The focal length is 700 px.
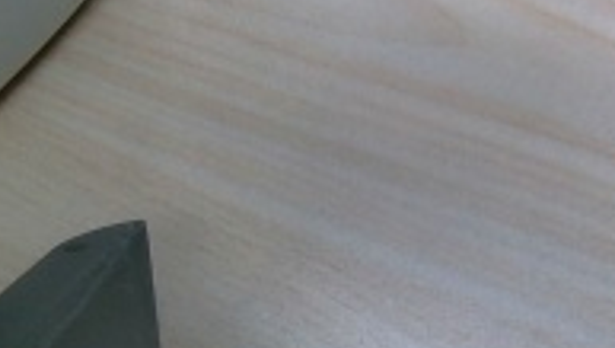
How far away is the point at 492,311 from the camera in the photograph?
12.1 cm

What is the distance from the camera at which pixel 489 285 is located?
0.407 feet

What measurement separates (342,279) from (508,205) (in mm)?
35

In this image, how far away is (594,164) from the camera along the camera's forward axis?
13.5cm

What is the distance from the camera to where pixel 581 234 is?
0.13 metres

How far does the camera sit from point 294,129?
0.15 meters

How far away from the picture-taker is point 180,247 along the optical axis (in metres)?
0.14

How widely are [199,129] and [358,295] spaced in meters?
0.05

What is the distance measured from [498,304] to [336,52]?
6.7 cm

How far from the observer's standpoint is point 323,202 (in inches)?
5.36

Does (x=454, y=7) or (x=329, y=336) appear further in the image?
(x=454, y=7)

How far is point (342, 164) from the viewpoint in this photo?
140 mm

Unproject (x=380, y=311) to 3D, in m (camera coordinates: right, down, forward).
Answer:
(0.013, 0.025, 0.124)

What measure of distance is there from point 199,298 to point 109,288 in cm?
4.2

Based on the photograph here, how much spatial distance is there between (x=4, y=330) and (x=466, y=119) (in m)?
0.10

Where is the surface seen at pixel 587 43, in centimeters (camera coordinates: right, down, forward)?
(6.2, -2.9, 15.1)

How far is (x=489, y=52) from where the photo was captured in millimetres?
152

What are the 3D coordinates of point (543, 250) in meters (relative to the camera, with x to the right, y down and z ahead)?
(0.044, 0.014, 0.126)

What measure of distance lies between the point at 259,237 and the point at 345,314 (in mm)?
23
